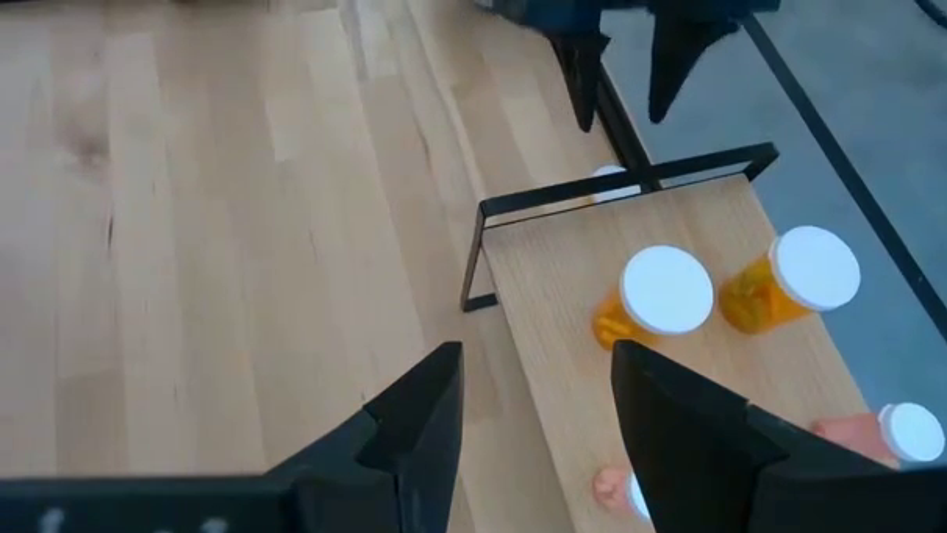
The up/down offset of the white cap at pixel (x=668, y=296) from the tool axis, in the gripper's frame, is 38 mm down.
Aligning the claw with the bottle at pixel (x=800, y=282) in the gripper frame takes 146 mm right and 37 mm down.
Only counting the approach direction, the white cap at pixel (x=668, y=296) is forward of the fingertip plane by 131 mm.
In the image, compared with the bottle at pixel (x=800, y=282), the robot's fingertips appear lower.
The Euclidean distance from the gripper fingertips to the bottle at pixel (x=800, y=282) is 210 mm.
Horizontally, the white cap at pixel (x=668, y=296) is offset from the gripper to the right.
